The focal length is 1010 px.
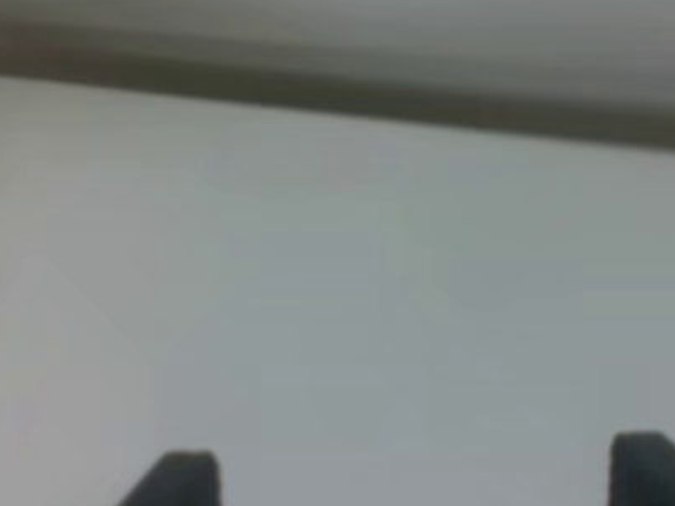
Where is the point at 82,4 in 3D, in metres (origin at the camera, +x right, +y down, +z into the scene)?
(-0.125, -0.122, 0.500)

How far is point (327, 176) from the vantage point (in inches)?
16.48

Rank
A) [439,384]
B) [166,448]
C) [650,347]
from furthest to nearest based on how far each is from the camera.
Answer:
1. [166,448]
2. [439,384]
3. [650,347]

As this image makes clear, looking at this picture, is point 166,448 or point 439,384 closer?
point 439,384

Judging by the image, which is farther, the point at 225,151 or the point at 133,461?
the point at 225,151

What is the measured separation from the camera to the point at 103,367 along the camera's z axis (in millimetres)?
442

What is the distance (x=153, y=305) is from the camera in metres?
0.44

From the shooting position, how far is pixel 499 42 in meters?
0.40

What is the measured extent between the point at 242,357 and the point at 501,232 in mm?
117

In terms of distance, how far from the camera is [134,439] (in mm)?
422

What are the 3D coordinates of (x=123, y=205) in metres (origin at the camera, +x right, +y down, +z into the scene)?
(-0.098, -0.022, 0.467)

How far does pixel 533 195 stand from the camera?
37.2 centimetres

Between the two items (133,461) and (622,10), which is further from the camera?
(133,461)

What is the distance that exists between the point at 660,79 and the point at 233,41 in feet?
0.67

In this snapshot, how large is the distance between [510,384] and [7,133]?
0.973 feet

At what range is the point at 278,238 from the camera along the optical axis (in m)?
0.42

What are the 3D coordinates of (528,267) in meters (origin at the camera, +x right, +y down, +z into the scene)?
(0.069, 0.005, 0.364)

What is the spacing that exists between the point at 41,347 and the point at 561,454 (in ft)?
0.80

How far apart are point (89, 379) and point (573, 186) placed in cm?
22.3

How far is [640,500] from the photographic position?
104 mm

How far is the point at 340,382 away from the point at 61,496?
135mm

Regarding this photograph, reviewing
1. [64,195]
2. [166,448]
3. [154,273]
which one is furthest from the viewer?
[64,195]

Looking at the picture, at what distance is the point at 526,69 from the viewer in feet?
1.36
